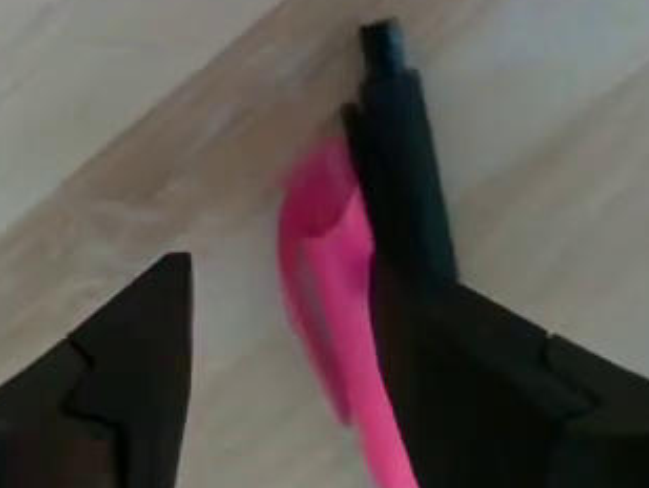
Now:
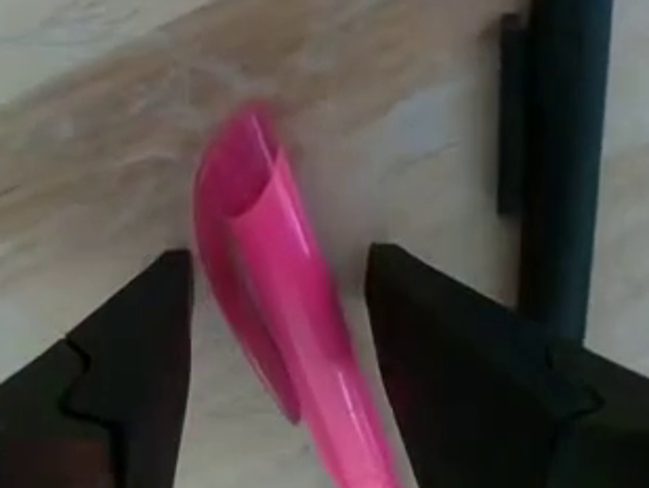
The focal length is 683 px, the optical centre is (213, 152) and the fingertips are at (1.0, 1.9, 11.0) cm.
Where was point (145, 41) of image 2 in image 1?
[48, 201]
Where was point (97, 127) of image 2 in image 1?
[30, 275]
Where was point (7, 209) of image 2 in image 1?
out of view
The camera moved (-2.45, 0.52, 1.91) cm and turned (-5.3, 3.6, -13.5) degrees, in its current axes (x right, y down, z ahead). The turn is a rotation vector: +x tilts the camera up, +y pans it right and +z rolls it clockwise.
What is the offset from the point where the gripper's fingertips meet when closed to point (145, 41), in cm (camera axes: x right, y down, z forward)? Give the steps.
Match in image 1: (48, 201)
Lens distortion: small
Corrected for the turn = (48, 201) rotated by (5.3, -3.6, 13.5) degrees = (3, 93)
Parallax in x = 3 - 145 = -142 px
Pixels from centre = 3 - 213 = -210 px
Depth = (focal length * move right - pixels from centre * move ahead) / parallax = (683 * (-2.45) - (-210) * 1.91) / (-142) = (-1673.35 - (-401.1)) / (-142) = -1272.25 / (-142) = 9.0 cm
Right of the camera = (x - centre x) * depth / focal length = (145 - 213) * 9.0 / 683 = -0.9 cm
Down from the camera = (y - centre y) * depth / focal length = (41 - 152) * 9.0 / 683 = -1.5 cm
From the fingertips = (right, down, depth) - fingertips = (-0.9, -1.5, 9.0) - (1.0, 1.9, 11.0) = (-1.9, -3.4, -2.0) cm
Is that point where the fingertips would close? no
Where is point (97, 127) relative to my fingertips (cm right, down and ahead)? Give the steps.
Match in image 1: (30, 275)
Lens distortion: small
Corrected for the turn = (30, 275) rotated by (5.3, -3.6, 13.5) degrees = (-31, 162)
Parallax in x = -31 - 97 = -128 px
Pixels from centre = -31 - 213 = -244 px
Depth = (focal length * move right - pixels from centre * move ahead) / parallax = (683 * (-2.45) - (-244) * 1.91) / (-128) = (-1673.35 - (-466.04)) / (-128) = -1207.31 / (-128) = 9.4 cm
Right of the camera = (x - centre x) * depth / focal length = (97 - 213) * 9.4 / 683 = -1.6 cm
Down from the camera = (y - centre y) * depth / focal length = (127 - 152) * 9.4 / 683 = -0.3 cm
From the fingertips = (right, down, depth) - fingertips = (-1.6, -0.3, 9.4) - (1.0, 1.9, 11.0) = (-2.6, -2.2, -1.6) cm
Is that point where the fingertips would close? no
